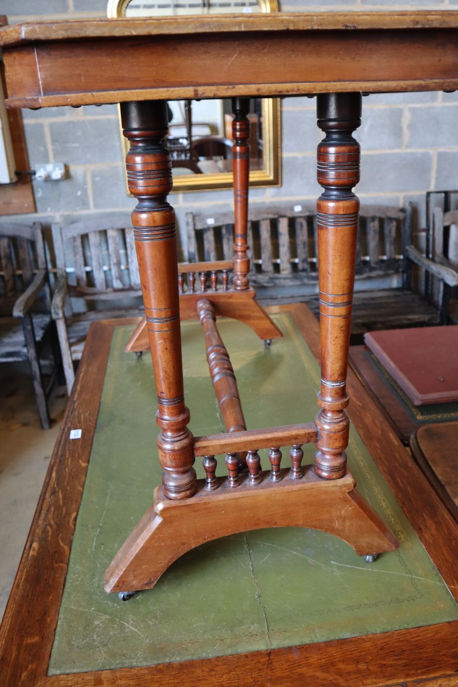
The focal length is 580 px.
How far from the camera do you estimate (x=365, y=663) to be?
0.96m

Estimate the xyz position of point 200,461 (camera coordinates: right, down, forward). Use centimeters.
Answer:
(-8, 31, 155)

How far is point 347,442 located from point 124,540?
0.53m

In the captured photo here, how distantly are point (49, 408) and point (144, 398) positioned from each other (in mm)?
1513

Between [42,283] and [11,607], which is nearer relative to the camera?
[11,607]

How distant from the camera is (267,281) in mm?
3448

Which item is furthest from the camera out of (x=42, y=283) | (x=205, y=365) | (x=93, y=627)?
(x=42, y=283)

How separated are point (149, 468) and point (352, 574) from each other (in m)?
0.59

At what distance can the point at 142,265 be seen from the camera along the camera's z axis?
3.18 feet

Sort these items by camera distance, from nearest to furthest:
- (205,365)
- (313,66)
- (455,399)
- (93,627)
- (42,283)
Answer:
(313,66), (93,627), (455,399), (205,365), (42,283)

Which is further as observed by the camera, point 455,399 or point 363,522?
point 455,399

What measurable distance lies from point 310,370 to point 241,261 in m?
0.56

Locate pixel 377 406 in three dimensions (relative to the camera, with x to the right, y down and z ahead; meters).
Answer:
(0.45, 0.19, 1.74)

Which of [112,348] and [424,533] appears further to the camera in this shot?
[112,348]

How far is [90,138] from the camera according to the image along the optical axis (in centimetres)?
328

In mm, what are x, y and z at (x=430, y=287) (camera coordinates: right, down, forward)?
(1240, -344, 3548)

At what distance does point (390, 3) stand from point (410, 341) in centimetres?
225

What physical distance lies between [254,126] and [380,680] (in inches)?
121

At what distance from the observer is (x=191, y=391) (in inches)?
76.1

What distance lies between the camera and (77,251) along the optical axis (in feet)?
11.0

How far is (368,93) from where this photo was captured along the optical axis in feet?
3.42

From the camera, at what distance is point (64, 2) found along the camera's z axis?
3.03m

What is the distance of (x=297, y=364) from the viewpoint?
2084mm
